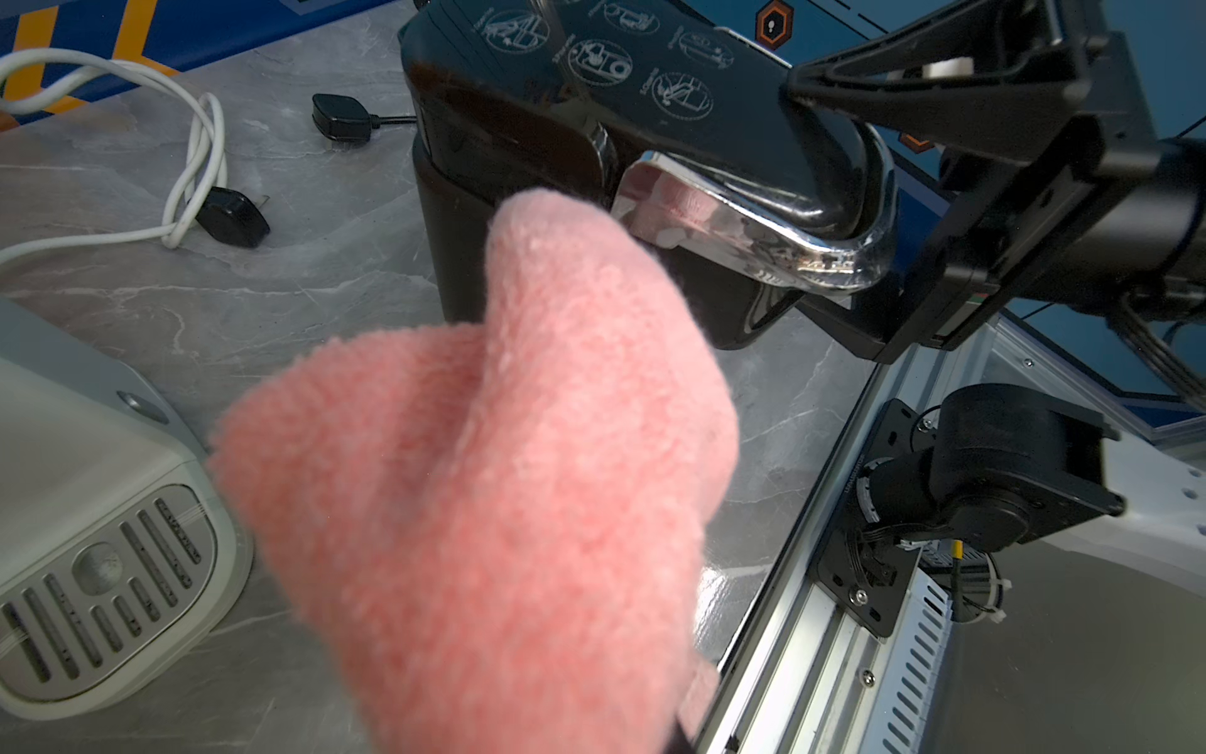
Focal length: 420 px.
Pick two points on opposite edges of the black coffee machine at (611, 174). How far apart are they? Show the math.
Actual size: about 20.0 cm
Edge pixels: (416, 174), (892, 174)
Apparent size = 892 - 416 = 476 px
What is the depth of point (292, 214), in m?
0.379
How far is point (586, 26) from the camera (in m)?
0.167
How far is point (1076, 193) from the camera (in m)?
0.134
